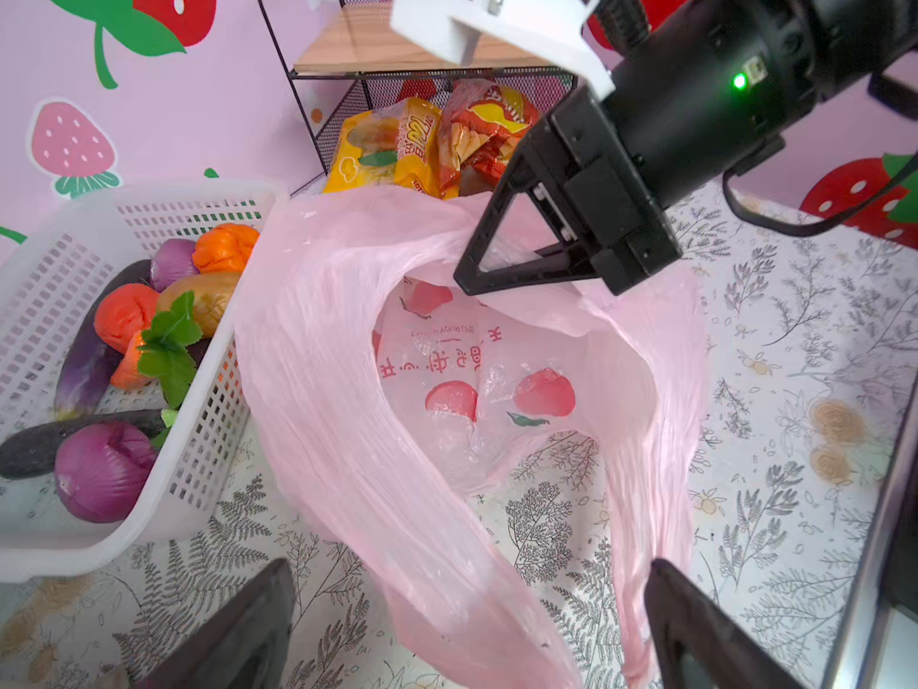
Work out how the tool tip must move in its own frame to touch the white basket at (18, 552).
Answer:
Left by 268 mm; down by 115 mm; forward by 100 mm.
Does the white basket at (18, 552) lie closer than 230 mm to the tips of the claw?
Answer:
No.
